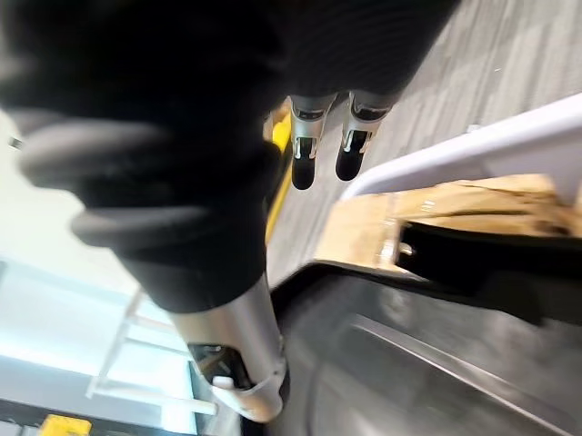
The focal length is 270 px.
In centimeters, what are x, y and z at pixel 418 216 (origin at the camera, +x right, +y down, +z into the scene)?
(4.8, -0.4, 9.8)

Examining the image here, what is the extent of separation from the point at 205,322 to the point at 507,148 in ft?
0.327

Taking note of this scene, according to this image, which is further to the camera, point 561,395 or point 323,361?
point 323,361

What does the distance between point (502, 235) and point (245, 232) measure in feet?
0.206

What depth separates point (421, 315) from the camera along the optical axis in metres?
0.104

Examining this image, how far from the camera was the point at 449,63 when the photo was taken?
87.9 centimetres

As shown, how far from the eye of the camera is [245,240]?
6.2 centimetres

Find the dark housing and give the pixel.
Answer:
(436, 364)

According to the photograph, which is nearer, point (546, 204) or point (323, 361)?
point (546, 204)

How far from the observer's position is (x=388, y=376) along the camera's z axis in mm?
100

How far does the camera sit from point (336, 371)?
0.383ft

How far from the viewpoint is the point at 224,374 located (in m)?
0.077

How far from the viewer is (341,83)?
2.72 inches

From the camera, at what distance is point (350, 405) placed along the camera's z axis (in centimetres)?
10.0

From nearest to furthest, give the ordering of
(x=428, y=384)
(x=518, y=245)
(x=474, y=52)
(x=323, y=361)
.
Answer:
(x=518, y=245), (x=428, y=384), (x=323, y=361), (x=474, y=52)

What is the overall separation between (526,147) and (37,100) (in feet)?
0.378

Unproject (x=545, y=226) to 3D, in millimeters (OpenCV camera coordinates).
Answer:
(67, 0, 70)

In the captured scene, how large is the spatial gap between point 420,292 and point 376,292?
0.067ft
